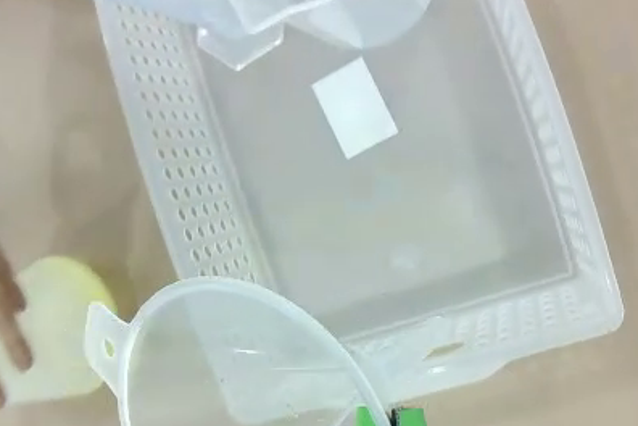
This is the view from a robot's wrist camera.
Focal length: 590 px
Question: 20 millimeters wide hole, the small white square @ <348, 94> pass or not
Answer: nope

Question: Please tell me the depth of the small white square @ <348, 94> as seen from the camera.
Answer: I'd estimate 33.7 centimeters.

